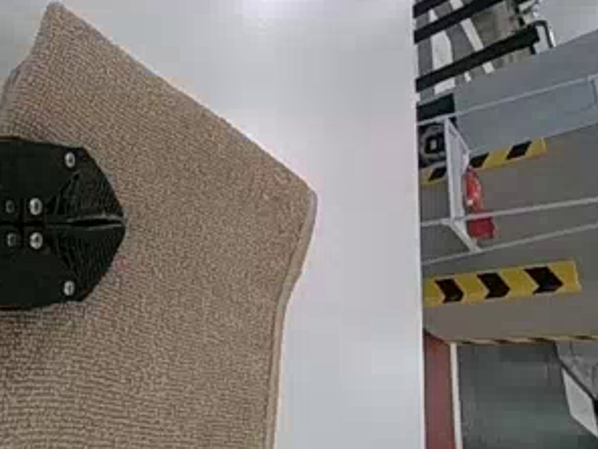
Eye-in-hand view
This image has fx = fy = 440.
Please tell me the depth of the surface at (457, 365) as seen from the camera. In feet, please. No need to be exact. Estimated at 9 feet.
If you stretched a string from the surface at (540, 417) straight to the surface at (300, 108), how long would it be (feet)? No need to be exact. 14 feet
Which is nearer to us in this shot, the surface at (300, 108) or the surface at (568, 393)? The surface at (300, 108) is in front.
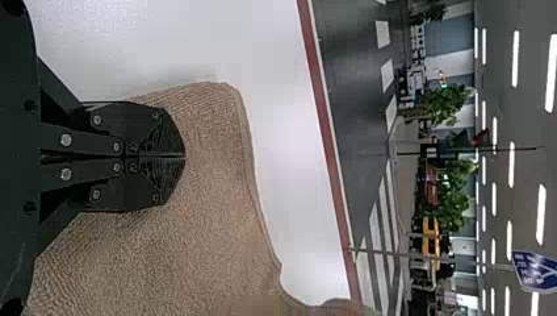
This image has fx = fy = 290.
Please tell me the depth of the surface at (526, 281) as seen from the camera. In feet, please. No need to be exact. Estimated at 8 feet.
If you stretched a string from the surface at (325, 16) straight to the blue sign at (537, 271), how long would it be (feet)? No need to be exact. 10 feet
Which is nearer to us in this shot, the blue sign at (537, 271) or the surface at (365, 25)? The blue sign at (537, 271) is in front.
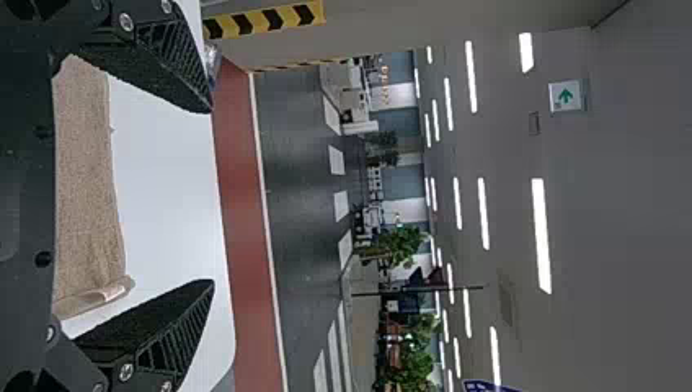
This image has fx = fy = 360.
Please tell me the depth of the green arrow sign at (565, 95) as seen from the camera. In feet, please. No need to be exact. Estimated at 9 feet.
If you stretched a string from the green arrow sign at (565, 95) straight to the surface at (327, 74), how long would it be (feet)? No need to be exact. 17 feet
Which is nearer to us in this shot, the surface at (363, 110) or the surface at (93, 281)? The surface at (93, 281) is in front.
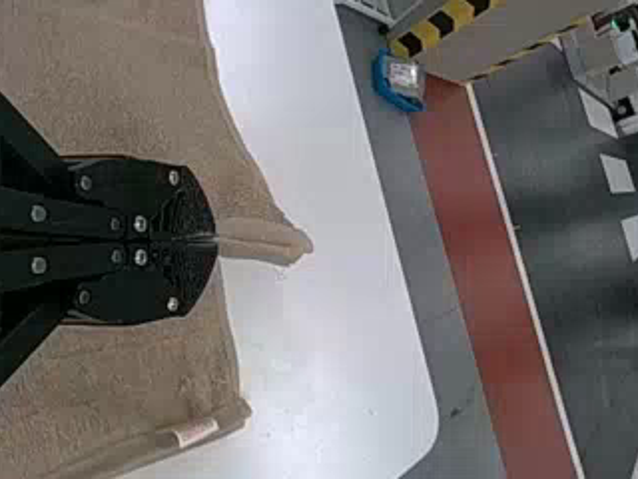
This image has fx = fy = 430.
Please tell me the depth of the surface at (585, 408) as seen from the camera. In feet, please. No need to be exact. Estimated at 10 feet.
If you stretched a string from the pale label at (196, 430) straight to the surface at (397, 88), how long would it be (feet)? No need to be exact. 7 feet
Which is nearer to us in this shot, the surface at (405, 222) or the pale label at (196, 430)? The pale label at (196, 430) is in front.
